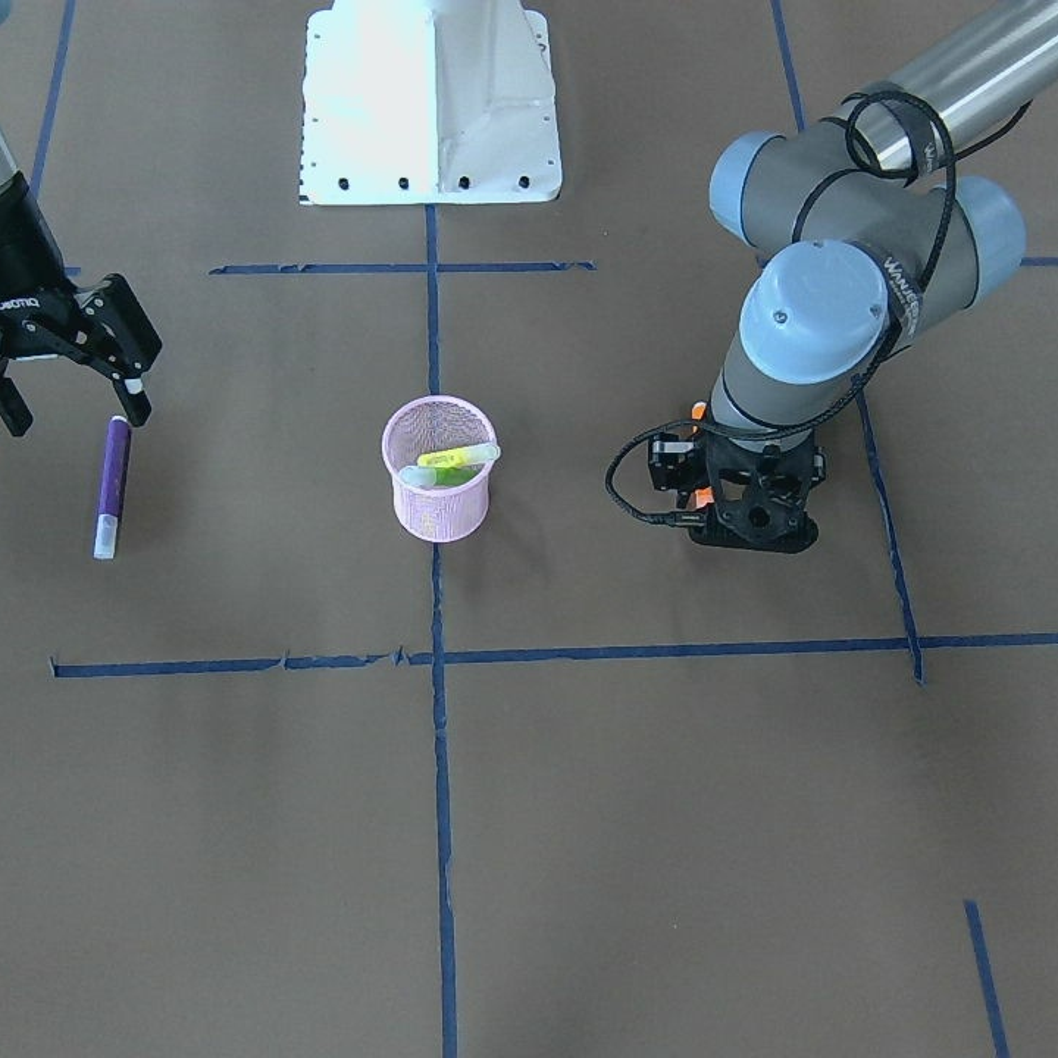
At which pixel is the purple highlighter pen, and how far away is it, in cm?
(115, 468), 88.1 cm
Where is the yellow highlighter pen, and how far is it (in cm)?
(451, 459), 83.6 cm
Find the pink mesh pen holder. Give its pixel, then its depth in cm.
(420, 426), 85.7 cm
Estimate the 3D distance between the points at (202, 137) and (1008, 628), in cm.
91.2
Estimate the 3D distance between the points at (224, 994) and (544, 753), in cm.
29.1
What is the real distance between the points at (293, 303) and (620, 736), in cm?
50.8
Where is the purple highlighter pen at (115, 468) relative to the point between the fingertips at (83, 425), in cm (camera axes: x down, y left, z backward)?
1.9, 4.2, -16.6
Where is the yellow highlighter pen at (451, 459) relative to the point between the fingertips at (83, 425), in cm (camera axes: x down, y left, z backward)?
1.5, -25.3, -12.1
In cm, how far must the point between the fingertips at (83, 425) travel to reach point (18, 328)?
8.6
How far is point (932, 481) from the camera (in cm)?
92.2
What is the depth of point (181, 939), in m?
0.742
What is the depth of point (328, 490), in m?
0.890
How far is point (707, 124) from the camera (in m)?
1.086
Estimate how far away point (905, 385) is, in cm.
96.5
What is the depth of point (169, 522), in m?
0.876
